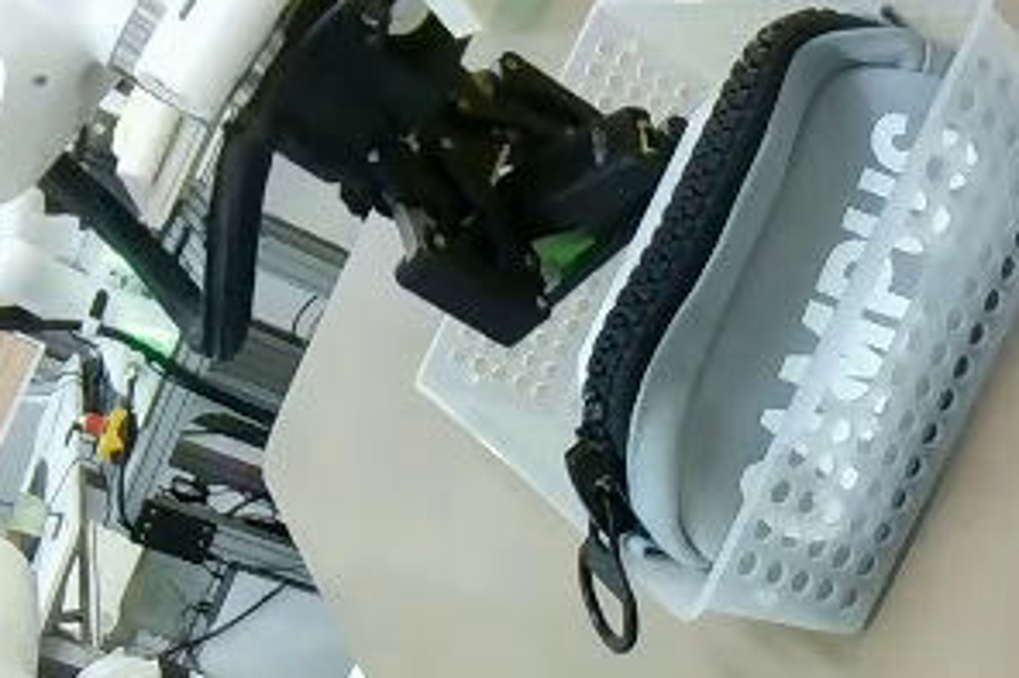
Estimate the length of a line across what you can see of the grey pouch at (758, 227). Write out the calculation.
True span ≈ 21.6 cm
Edge pixels: (585, 597), (858, 17)
Span in pixels = √((858 − 585)² + (597 − 17)²) = 641 px
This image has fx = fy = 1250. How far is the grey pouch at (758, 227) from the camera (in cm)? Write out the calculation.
Depth = focal length × true span ÷ span in pixels = 1250 × 21.6 ÷ 641 = 42.1 cm
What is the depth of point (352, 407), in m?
0.878
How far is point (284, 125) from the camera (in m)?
0.448
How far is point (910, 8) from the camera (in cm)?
39.4
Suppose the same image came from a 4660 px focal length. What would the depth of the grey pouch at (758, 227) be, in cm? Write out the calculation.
Depth = focal length × true span ÷ span in pixels = 4660 × 21.6 ÷ 641 = 157.0 cm
